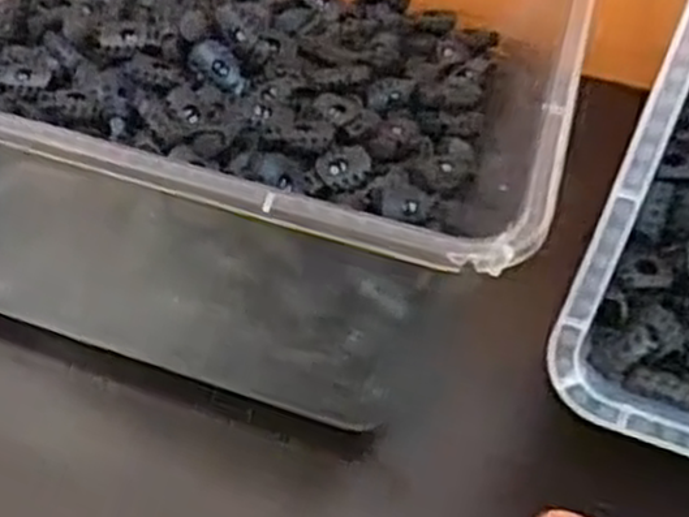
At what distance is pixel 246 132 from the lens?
395 millimetres

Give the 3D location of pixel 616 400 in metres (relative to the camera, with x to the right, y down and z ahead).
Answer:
(0.085, 0.048, 0.350)

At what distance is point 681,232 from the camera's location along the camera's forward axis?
0.374m

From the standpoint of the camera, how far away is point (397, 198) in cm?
39.8

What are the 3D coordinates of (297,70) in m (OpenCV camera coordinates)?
(-0.024, -0.082, 0.435)

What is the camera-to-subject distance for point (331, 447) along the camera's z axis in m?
0.411

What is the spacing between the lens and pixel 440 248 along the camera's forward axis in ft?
0.910

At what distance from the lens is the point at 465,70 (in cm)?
49.5

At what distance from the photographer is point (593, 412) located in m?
0.350

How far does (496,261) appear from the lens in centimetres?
27.8

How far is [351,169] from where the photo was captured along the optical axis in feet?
1.303
